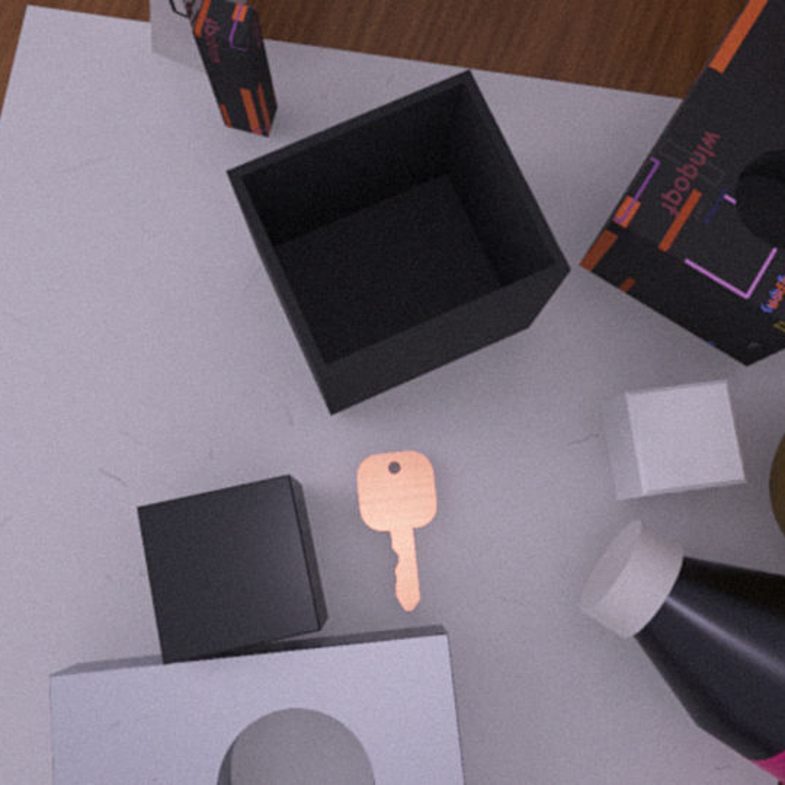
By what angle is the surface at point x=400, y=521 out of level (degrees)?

2

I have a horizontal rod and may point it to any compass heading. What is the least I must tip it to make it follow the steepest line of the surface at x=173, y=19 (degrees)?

90

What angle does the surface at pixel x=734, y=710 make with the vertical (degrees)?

43

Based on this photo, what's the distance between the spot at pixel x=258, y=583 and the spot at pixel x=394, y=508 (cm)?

5.7

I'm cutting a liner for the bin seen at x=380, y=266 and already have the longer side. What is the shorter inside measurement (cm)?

5.4

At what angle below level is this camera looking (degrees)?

80

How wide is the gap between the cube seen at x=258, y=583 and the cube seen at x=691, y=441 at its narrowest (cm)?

9.4

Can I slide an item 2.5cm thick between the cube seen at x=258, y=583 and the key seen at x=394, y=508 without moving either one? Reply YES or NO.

NO.

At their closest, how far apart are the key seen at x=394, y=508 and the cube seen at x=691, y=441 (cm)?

5.5

